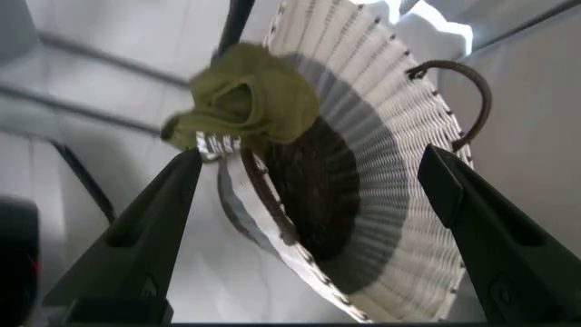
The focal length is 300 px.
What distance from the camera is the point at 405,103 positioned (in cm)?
50.0

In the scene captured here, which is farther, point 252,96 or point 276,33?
point 276,33

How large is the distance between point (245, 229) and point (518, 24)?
1.18 meters

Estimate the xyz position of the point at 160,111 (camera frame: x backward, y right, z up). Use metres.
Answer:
(-0.739, -0.324, 0.130)

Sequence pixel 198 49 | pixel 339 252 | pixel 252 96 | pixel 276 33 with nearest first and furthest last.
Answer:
pixel 252 96, pixel 276 33, pixel 339 252, pixel 198 49

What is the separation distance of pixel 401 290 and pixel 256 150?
35.4 centimetres

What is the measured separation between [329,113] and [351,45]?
0.629 ft

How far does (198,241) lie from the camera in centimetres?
72.0

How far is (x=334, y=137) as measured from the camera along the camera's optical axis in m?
0.72

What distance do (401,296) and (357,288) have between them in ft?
0.29

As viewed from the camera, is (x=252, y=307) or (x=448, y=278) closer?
(x=448, y=278)

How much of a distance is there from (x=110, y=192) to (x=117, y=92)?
9.45 inches

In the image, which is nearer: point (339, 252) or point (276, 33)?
point (276, 33)

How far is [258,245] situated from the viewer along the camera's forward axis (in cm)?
76.4

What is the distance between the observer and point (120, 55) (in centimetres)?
72.2

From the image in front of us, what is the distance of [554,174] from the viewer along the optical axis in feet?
2.52

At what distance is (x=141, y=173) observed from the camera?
2.297 feet

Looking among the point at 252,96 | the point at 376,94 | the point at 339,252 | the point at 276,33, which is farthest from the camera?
the point at 339,252

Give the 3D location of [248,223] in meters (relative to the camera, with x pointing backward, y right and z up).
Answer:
(-0.540, -0.075, -0.111)

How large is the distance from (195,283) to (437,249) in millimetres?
538

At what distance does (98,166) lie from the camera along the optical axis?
67.1cm

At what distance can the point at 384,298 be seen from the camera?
1.587 feet

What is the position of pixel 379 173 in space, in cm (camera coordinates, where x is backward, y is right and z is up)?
(-63.8, 19.4, -2.2)
